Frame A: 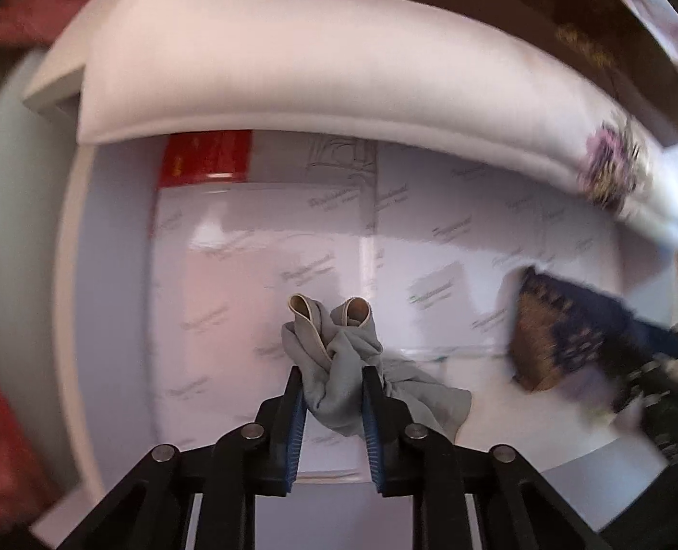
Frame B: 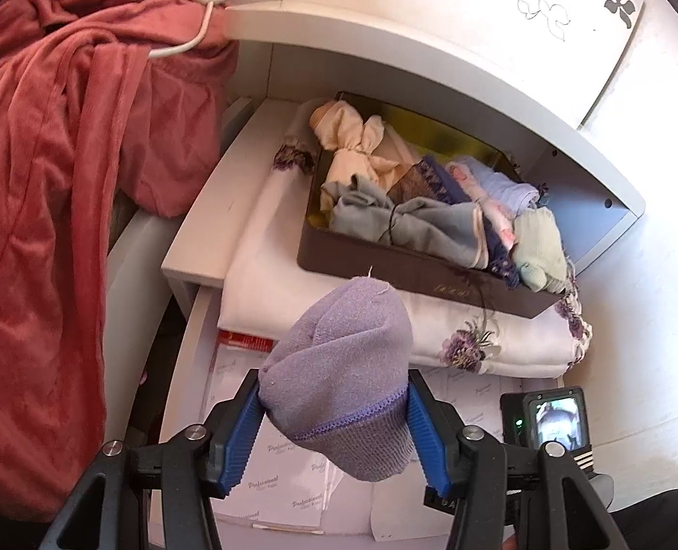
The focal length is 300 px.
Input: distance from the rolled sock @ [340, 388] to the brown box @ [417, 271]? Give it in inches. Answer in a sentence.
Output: The rolled sock @ [340, 388] and the brown box @ [417, 271] are 6.1 in apart.
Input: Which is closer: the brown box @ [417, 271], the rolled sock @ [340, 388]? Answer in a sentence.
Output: For the brown box @ [417, 271] versus the rolled sock @ [340, 388], closer to the camera is the rolled sock.
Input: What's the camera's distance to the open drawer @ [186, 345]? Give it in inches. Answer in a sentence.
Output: From the lens, the open drawer @ [186, 345] is about 9.1 in away.
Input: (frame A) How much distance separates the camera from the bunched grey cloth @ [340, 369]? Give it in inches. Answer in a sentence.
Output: The picture puts the bunched grey cloth @ [340, 369] at a depth of 4.3 in.
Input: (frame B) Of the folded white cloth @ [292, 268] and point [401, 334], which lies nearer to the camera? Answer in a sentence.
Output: Of the folded white cloth @ [292, 268] and point [401, 334], the one in front from the camera's view is point [401, 334].
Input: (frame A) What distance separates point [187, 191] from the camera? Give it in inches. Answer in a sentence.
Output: The picture puts point [187, 191] at a depth of 5.9 in.
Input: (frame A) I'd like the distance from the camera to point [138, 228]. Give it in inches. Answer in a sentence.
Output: Along the camera's viewing axis, point [138, 228] is 5.7 in out.
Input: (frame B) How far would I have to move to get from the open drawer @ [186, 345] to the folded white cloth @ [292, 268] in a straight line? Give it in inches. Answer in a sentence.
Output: From the open drawer @ [186, 345] to the folded white cloth @ [292, 268] it is 4.6 in.
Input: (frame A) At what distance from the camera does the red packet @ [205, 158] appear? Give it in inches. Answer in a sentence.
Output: By my estimate, the red packet @ [205, 158] is 5.9 in from the camera.
